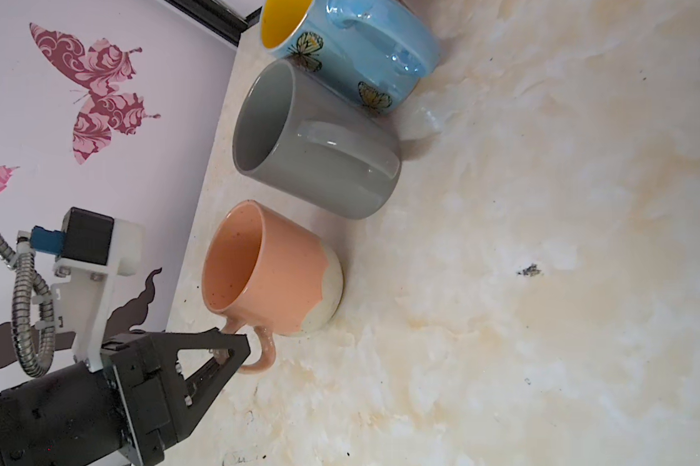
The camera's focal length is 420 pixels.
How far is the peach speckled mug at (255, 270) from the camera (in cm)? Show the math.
True size: about 11.0 cm
Opposite edges: (220, 224), (304, 332)
Size in the image = sqrt((304 - 220)^2 + (332 - 224)^2) = 137 px
Depth = focal length * true size / size in the image = 420 * 11.0 / 137 = 33.7 cm
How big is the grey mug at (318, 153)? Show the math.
True size: about 13.4 cm
Opposite edges: (243, 103), (387, 200)
Size in the image = sqrt((387 - 243)^2 + (200 - 103)^2) = 174 px
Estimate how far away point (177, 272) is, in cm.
73.4
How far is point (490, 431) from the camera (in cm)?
24.5
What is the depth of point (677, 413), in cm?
18.4
